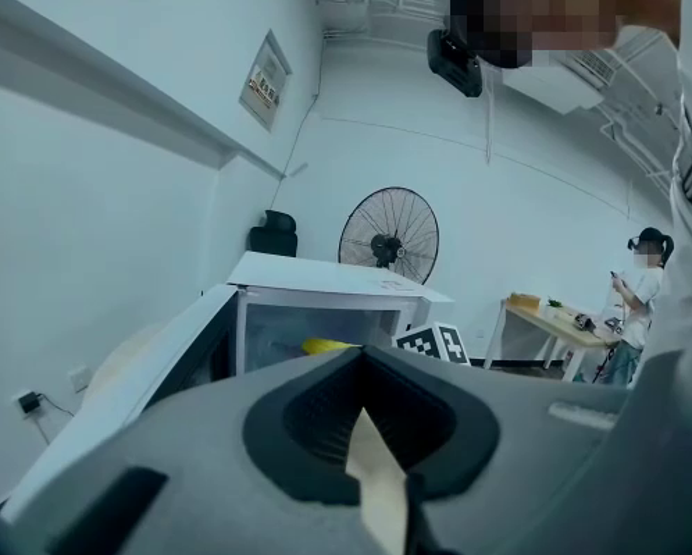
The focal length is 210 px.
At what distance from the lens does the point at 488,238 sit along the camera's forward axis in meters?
1.705

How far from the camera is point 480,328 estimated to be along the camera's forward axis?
192.3cm

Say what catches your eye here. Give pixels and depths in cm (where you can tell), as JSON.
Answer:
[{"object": "standing fan", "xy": [388, 234], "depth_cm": 125.8}, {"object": "side table", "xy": [556, 324]}]

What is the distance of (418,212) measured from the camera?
1.230m

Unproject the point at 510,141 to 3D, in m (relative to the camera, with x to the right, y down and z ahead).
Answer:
(1.636, -1.296, 1.453)

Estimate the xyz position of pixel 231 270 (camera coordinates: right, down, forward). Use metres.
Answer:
(-0.779, -0.032, 1.336)

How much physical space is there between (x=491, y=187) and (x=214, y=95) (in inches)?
86.32

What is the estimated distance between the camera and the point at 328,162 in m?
1.667

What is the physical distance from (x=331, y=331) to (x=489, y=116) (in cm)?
235.5

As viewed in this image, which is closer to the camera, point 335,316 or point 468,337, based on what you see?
point 335,316

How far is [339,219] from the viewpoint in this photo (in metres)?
1.768

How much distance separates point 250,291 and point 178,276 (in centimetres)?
104.6

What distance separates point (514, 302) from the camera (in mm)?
1679

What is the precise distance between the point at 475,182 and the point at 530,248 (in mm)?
900

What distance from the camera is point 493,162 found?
1.529 m

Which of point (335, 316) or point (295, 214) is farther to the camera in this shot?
point (295, 214)

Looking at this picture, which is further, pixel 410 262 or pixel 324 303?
pixel 410 262

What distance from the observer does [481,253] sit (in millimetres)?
1743
